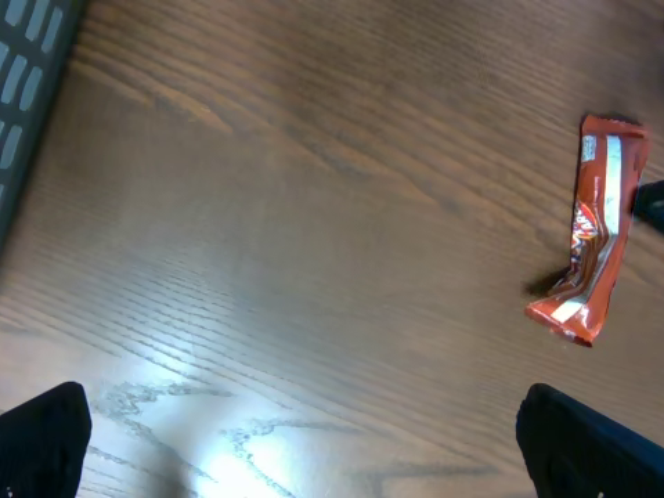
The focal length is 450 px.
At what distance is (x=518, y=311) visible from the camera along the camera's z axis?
36.3 cm

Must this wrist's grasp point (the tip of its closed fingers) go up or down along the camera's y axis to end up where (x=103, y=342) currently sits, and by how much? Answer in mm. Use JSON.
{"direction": "down", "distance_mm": 35}

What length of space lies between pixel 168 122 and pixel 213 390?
7.88 inches

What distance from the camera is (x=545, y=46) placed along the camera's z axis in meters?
0.348

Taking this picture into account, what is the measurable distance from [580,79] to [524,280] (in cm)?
15.9

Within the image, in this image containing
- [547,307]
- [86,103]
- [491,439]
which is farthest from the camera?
[491,439]

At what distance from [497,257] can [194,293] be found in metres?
0.233

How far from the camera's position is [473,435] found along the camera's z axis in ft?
1.201

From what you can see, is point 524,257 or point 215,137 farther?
point 524,257

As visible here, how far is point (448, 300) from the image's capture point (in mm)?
354

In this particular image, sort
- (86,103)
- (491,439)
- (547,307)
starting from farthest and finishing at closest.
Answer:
(491,439), (547,307), (86,103)

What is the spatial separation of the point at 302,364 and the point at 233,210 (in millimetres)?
127

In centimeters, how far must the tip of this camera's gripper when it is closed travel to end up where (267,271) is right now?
24.1

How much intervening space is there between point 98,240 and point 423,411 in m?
0.279

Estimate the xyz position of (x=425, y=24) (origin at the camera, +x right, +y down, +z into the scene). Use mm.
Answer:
(68, -165, 334)

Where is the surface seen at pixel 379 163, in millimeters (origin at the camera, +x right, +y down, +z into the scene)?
(35, -63, 337)

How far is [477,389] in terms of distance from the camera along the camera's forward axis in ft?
1.192

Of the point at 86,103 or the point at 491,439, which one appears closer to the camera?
the point at 86,103

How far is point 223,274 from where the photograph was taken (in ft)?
1.073

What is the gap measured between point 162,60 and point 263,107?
3.06 inches

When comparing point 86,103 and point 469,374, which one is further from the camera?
point 469,374

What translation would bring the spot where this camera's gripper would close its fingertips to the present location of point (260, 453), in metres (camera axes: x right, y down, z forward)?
(-0.048, 0.124, 0.247)

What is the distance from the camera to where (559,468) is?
0.085 m

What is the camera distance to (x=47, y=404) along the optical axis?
0.078 meters

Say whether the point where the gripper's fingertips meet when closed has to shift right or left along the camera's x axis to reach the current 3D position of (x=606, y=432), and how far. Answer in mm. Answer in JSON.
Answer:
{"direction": "right", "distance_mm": 51}

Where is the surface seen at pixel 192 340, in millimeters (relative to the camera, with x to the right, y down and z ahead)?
(-104, 68, 328)

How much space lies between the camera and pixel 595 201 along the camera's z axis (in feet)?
1.151
